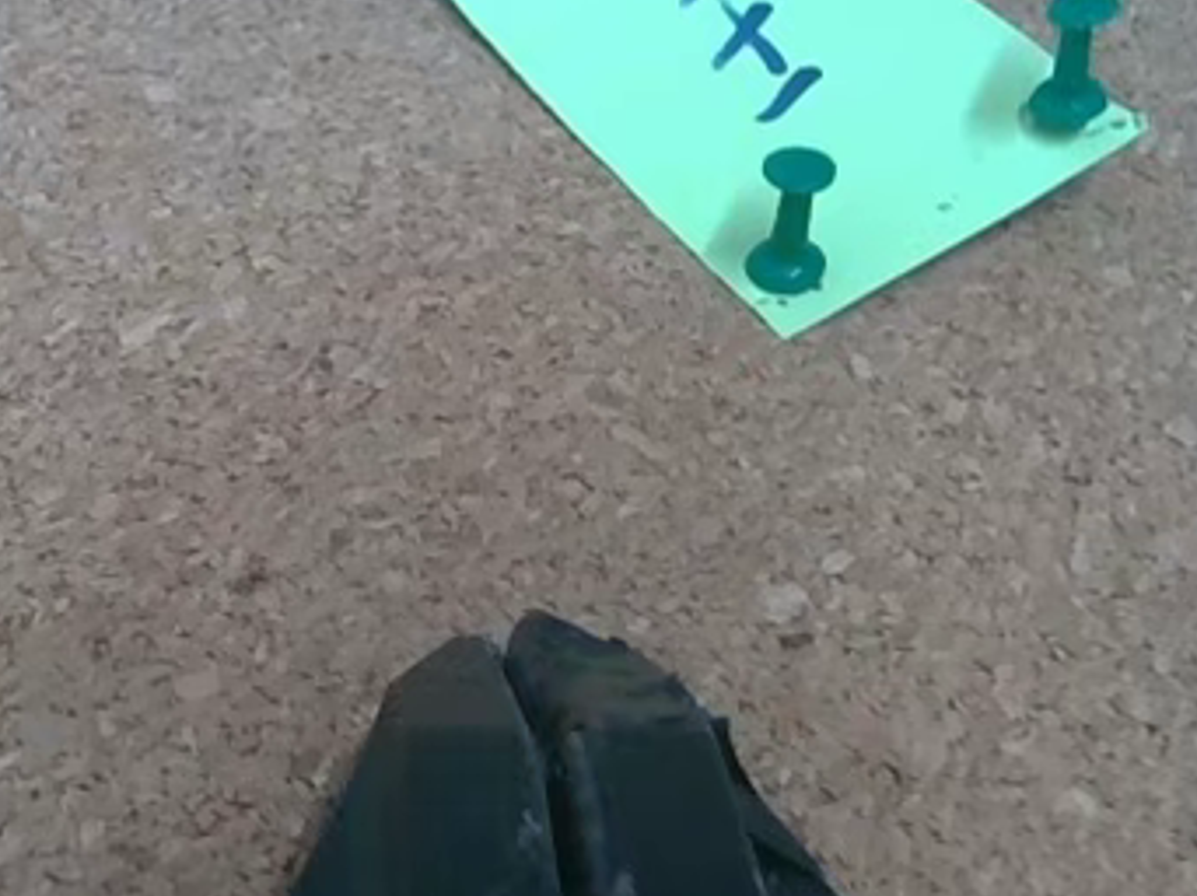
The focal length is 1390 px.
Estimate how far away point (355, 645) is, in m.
0.107
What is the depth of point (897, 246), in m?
0.141
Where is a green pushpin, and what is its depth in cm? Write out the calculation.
Location: (789, 260)
Edges: (782, 296), (798, 150)
Size in the image = √((798 − 782)² + (296 − 150)²) = 147 px
Actual size ≈ 1.4 cm
Distance from the camera = focal length × actual size ÷ size in the image = 1390 × 1.4 ÷ 147 = 13.2 cm
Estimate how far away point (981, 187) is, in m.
0.147
